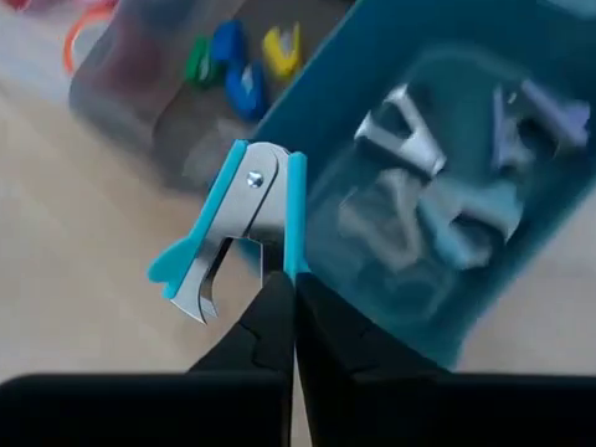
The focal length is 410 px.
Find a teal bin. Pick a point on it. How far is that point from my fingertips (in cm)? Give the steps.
Where the fingertips would meet: pixel (295, 290), depth: about 10.9 cm
Teal bin: pixel (452, 47), depth: about 25.7 cm
Ahead = object depth - fingertip depth = 25.7 - 10.9 = 14.8 cm
Right of the fingertips: about 11.6 cm
Down from the fingertips: about -13.0 cm
Straight-line distance = sqrt(ahead^2 + right^2 + down^2) = sqrt(14.8^2 + 11.6^2 + (-13.0)^2) = 22.9 cm
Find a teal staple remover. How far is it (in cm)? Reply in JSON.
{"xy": [253, 206], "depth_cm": 13.0}
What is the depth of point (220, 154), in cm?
31.5
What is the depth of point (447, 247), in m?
0.23
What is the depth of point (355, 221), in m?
0.24
